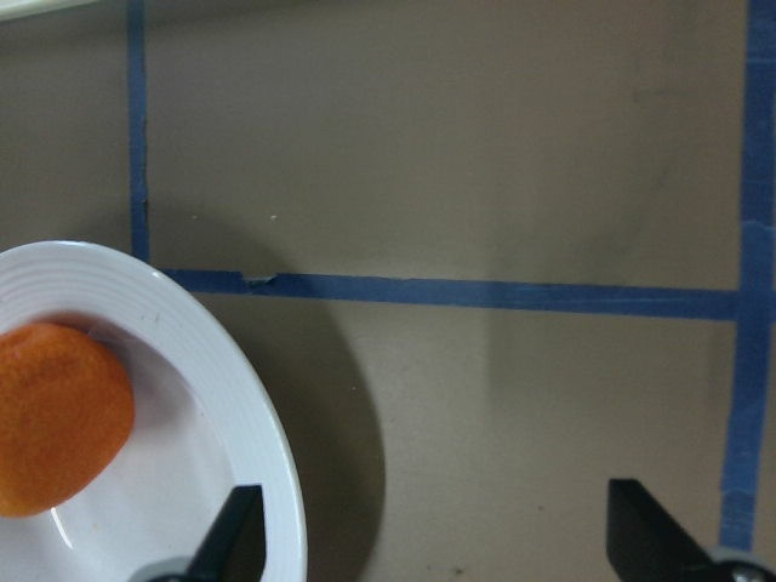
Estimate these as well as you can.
Aiming the end effector at the orange requires, in the camera image, a move up.
From the viewpoint of this photo, the orange is 218 mm away.
I need to move sideways to line up with the orange, and the move is 138 mm left.
